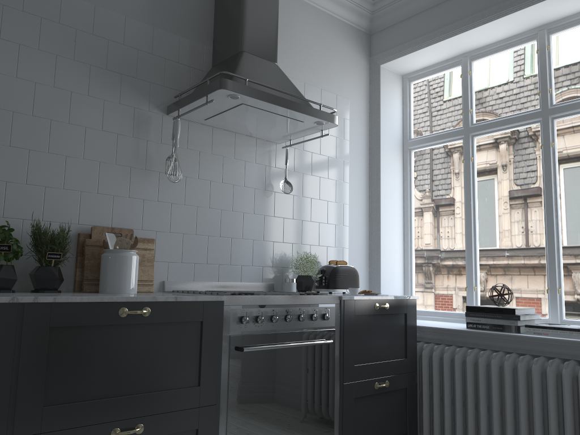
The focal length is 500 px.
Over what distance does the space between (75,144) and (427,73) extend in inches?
112

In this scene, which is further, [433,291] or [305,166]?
[433,291]

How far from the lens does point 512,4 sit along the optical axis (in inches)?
128

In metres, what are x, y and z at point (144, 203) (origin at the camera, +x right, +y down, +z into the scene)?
(-0.79, -0.08, 2.74)

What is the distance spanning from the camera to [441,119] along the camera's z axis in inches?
157

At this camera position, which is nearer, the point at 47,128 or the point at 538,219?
the point at 47,128

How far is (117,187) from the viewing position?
2.65 meters

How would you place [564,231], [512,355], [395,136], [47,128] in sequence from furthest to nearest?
1. [395,136]
2. [564,231]
3. [512,355]
4. [47,128]

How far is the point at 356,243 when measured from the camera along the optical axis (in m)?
3.85

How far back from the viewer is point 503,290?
10.3ft

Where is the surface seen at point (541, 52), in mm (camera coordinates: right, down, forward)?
(1705, -1118, 3403)

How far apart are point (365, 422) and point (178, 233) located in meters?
1.52

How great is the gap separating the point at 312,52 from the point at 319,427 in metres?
2.55

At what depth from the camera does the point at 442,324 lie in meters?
3.51

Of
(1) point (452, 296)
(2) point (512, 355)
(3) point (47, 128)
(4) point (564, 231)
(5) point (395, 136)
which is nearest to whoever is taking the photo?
(3) point (47, 128)

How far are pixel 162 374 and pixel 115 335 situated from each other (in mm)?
267

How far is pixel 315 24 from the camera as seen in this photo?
3.75m

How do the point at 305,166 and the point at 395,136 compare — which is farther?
the point at 395,136

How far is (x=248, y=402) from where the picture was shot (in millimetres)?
2347

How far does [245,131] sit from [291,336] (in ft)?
4.31

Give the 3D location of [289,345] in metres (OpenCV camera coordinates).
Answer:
(0.00, 0.63, 2.49)

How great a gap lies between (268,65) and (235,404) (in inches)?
73.9

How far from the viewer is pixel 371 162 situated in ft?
13.2
